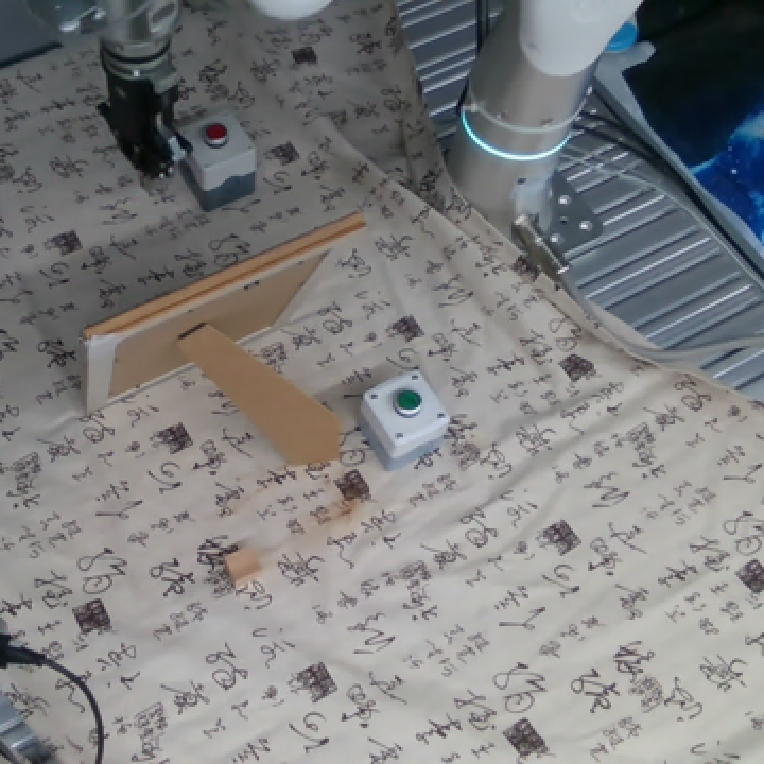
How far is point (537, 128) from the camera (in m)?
1.042
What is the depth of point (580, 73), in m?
0.983
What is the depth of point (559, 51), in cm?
94.7
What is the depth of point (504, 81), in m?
1.006
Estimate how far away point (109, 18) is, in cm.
90.3
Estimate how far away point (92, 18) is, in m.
0.918
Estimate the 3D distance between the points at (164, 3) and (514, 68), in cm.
35.5
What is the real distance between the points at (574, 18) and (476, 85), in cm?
15.7
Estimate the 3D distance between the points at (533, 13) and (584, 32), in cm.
5.9
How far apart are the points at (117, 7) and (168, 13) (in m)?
0.051
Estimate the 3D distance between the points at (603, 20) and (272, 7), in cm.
33.1
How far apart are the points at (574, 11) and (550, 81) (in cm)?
9.3
